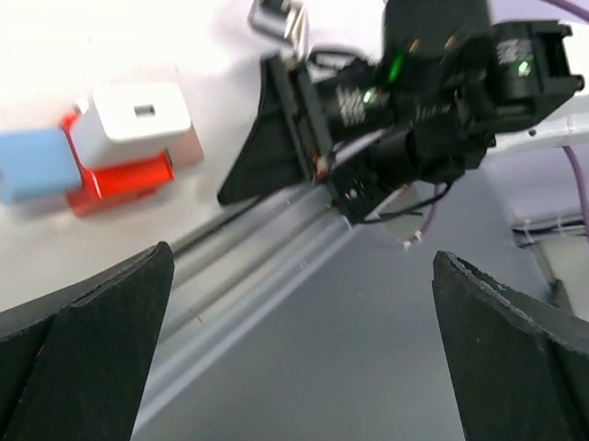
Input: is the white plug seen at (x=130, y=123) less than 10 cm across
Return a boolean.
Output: True
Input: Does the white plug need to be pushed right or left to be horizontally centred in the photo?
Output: Right
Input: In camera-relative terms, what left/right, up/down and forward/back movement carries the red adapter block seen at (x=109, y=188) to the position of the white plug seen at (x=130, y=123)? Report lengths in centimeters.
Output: 2.9 cm to the right, 3.6 cm up, 3.6 cm back
